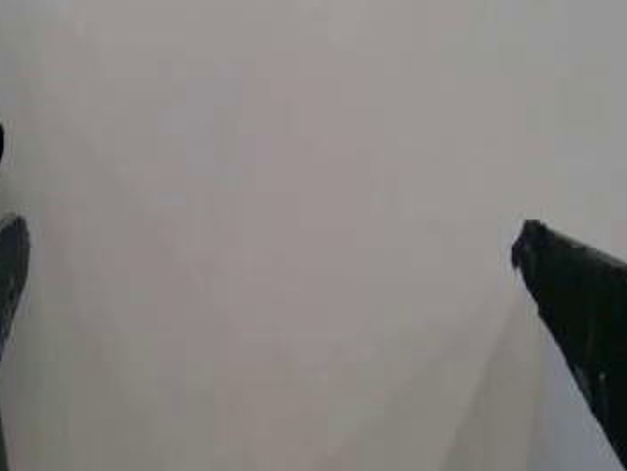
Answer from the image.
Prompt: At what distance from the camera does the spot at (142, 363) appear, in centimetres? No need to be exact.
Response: 54

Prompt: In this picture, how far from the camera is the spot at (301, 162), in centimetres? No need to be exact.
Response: 55

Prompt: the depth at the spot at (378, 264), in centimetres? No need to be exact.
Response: 58

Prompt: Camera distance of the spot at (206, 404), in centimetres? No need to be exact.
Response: 56

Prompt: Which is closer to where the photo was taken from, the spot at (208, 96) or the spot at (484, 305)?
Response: spot at (208, 96)

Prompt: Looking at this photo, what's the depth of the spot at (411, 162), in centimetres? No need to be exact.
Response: 58

